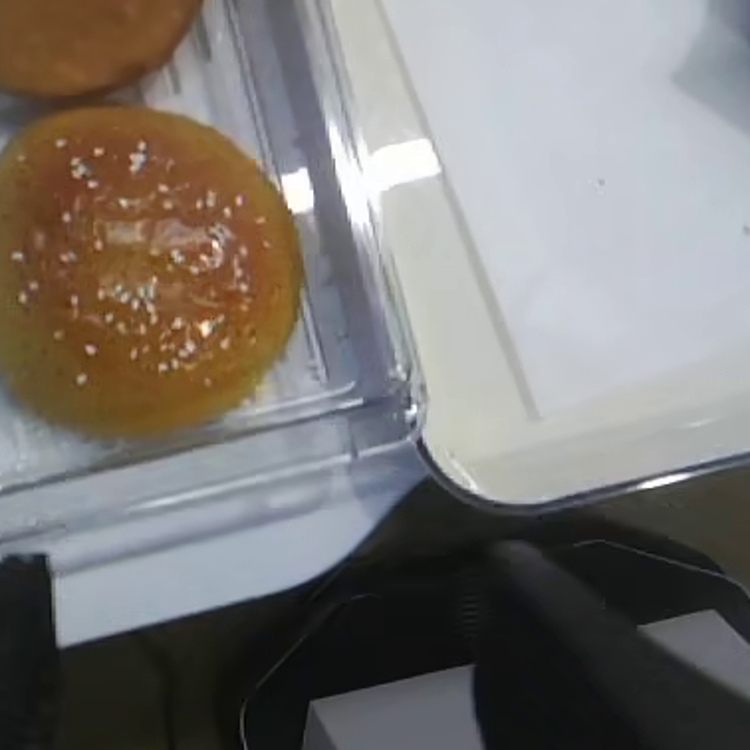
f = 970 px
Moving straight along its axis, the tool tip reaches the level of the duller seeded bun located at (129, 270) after 115 mm.
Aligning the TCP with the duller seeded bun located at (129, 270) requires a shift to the left.
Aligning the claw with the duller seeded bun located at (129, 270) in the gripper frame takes 29 mm to the left and 24 mm up.
